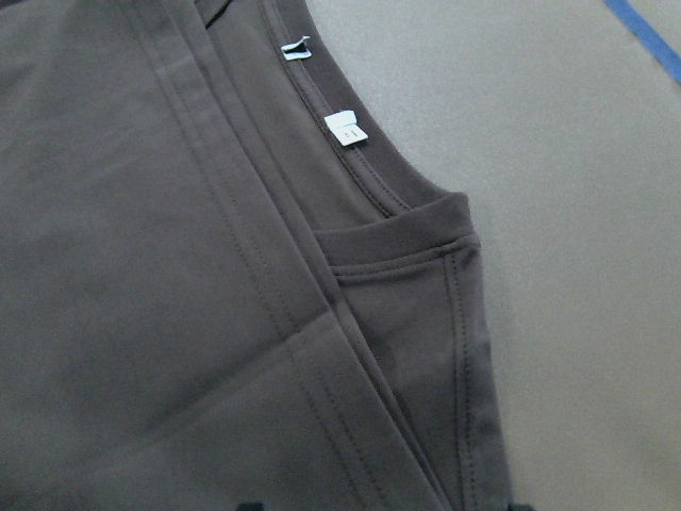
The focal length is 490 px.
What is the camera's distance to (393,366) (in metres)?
0.170

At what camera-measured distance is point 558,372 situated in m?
0.165

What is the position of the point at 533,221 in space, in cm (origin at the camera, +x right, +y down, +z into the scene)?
(7.4, -1.2, 19.0)

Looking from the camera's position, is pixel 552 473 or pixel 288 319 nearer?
pixel 552 473

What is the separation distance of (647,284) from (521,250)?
44 mm

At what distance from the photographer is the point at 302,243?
19.3 centimetres

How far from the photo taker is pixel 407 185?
200mm

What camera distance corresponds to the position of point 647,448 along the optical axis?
153mm

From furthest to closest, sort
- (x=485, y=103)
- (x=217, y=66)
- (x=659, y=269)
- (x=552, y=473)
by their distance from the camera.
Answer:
1. (x=217, y=66)
2. (x=485, y=103)
3. (x=659, y=269)
4. (x=552, y=473)

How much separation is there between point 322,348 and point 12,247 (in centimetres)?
13.8

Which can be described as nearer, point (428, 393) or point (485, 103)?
point (428, 393)

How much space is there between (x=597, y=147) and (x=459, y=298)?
9.0cm

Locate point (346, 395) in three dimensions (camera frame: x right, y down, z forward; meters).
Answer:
(0.002, 0.048, 0.166)

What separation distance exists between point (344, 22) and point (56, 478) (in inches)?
9.00

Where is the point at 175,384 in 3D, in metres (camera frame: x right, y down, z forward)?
(-0.058, 0.046, 0.172)

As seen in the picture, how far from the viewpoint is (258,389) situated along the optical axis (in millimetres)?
170

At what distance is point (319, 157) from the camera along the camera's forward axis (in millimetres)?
211

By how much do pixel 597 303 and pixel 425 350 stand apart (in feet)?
0.209

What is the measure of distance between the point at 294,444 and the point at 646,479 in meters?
0.109

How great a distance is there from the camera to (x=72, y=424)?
169 mm

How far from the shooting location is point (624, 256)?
0.181m

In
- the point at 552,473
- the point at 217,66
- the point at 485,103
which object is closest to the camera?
the point at 552,473

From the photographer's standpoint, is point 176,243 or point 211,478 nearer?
point 211,478
